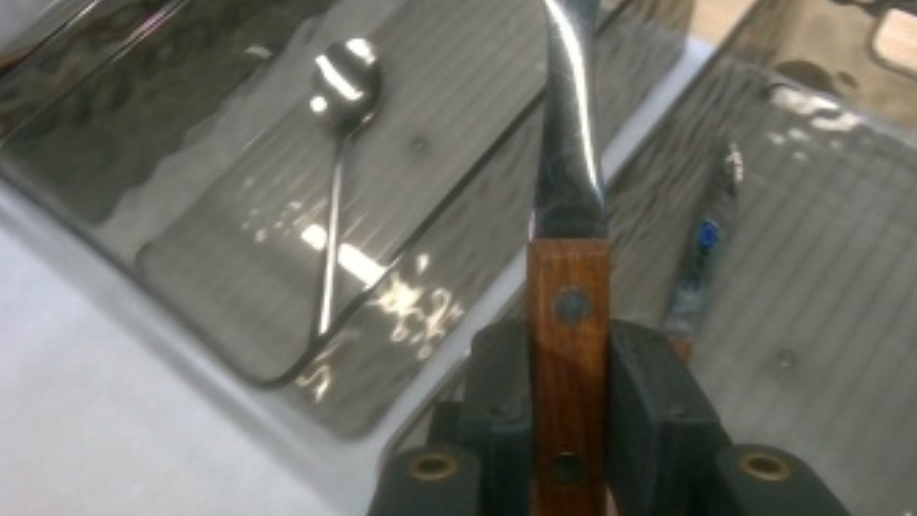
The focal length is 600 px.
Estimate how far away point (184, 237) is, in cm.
28.5
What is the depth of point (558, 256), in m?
0.084
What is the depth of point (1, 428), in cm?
25.6
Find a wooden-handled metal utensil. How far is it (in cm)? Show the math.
Pixel: (566, 328)
Edge pixels: (528, 327), (608, 327)
Apparent span = 608 − 528 = 80 px
Real span ≈ 1.1 cm
Distance from the camera = focal length × real span ÷ apparent span = 600 × 1.1 ÷ 80 = 8.2 cm
